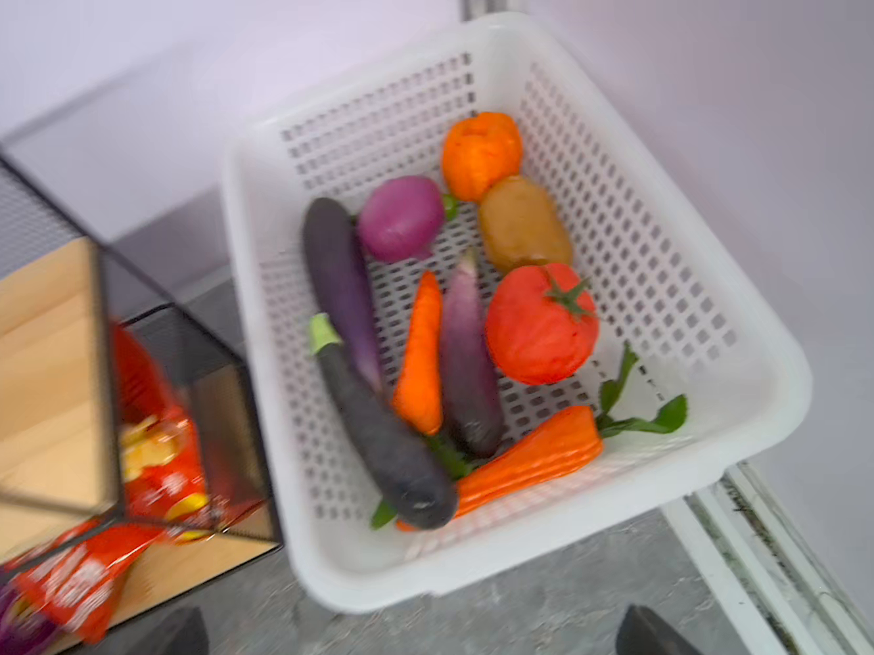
If both sat the same distance from one lamp, which of the white basket at (361, 133) or the orange-red round vegetable at (484, 140) would cast the larger shadow?
1. the white basket
2. the orange-red round vegetable

1

At the same distance, could all of the white basket at (361, 133) be captured in a frame sized to just contain the purple round vegetable at (405, 215)?
1. no
2. yes

1

